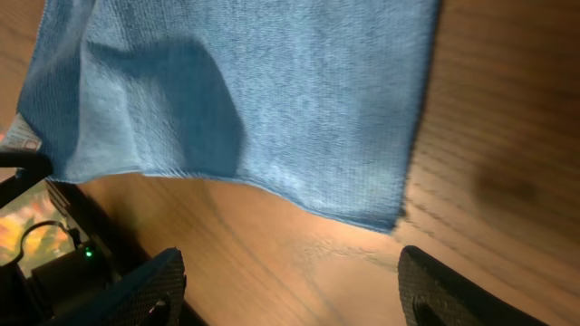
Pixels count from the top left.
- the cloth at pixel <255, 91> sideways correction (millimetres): left by 17
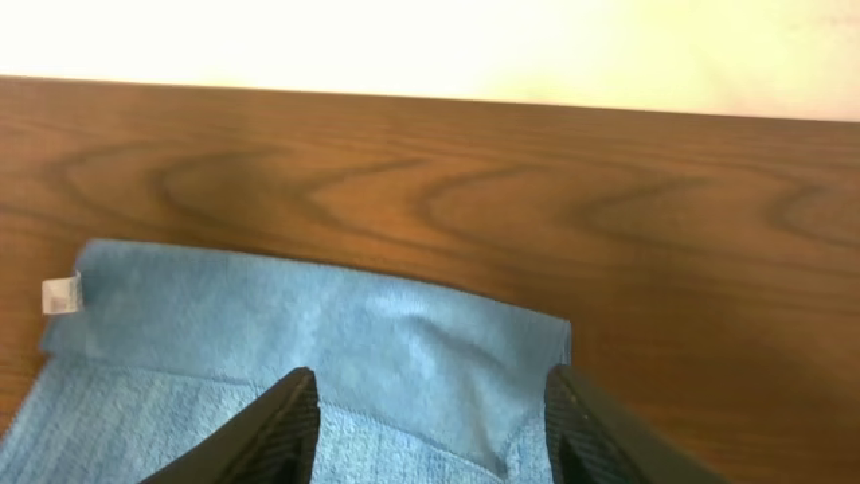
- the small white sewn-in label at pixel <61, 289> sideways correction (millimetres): left by 242
